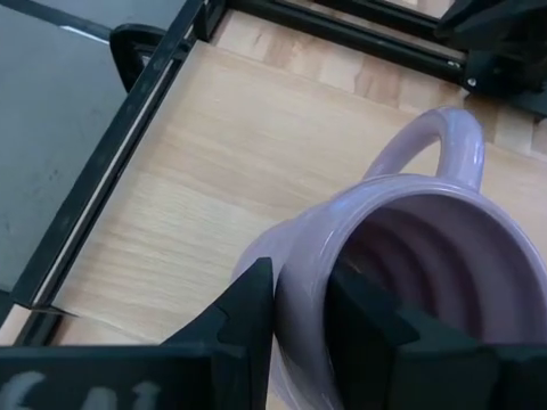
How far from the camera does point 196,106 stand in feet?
0.768

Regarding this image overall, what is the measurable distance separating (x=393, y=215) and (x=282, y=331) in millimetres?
63

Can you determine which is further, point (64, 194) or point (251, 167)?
point (64, 194)

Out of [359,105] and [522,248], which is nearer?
[522,248]

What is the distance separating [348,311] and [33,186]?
136.2 cm

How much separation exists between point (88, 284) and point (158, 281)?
0.121 ft

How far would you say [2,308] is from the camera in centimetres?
55.0

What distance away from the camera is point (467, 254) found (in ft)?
0.412

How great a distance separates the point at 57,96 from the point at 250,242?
1.397 metres

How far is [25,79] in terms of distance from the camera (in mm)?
1311

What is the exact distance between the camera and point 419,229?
13.3 cm

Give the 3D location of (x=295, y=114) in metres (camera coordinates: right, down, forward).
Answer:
(0.014, -0.059, 0.244)

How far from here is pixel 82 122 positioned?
4.193 feet

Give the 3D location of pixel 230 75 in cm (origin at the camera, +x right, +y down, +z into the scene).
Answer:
(-2.9, -8.6, 24.5)

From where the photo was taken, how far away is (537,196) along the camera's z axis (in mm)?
244

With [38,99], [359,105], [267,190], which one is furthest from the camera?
[38,99]

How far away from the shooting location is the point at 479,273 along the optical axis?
12.5cm

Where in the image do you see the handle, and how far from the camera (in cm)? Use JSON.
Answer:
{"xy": [456, 142], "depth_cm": 12.0}
